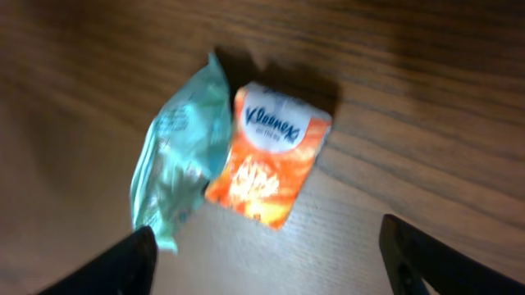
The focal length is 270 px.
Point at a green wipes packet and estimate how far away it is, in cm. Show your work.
Position in the image: (184, 150)
Opposite edges: (148, 130), (221, 170)
Apparent span = sqrt((221 - 148)^2 + (170 - 130)^2) = 83 px
Physical span: about 4.2 cm
Depth = focal length * physical span / apparent span = 270 * 4.2 / 83 = 13.7 cm
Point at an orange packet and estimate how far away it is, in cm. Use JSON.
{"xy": [283, 127], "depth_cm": 13.6}
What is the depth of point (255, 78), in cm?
16.4
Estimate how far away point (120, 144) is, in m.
0.210
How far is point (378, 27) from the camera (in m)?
0.139
